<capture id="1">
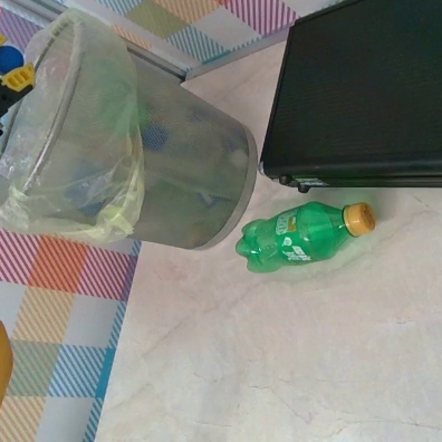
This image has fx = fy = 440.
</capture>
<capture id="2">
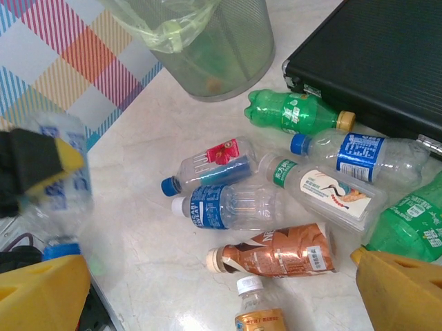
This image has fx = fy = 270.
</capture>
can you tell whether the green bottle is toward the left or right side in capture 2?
Right
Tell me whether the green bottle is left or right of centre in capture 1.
Right
